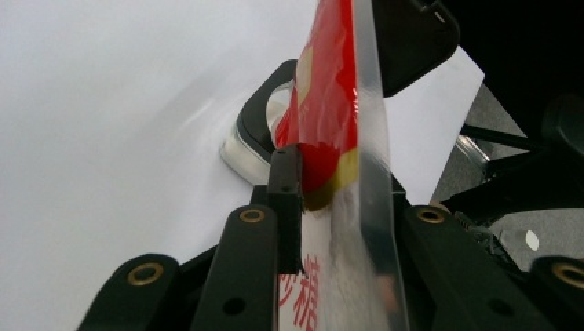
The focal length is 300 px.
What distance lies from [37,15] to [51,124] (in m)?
0.09

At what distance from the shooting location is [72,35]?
0.23m

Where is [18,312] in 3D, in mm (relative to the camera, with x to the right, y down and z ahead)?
(-172, 92, 187)

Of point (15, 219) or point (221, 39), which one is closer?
point (15, 219)

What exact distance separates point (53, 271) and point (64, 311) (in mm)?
27

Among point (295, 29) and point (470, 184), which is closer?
point (295, 29)

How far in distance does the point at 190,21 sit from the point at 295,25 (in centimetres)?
10.8

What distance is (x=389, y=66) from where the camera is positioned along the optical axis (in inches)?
7.44

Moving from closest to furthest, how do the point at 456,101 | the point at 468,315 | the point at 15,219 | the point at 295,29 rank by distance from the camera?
1. the point at 468,315
2. the point at 15,219
3. the point at 295,29
4. the point at 456,101

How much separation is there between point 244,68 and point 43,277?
8.77 inches

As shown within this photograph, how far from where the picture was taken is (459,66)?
1.320 feet

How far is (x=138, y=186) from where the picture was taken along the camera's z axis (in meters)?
0.23

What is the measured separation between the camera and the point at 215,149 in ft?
0.85

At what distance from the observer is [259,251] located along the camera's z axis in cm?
6.3

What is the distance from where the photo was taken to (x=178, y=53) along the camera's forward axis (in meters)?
0.26

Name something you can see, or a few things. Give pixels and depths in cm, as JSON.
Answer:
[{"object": "container", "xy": [251, 141], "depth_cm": 19.1}]

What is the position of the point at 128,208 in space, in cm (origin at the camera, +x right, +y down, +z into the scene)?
(-12.2, 3.2, 22.3)

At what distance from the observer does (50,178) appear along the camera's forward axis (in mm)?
207
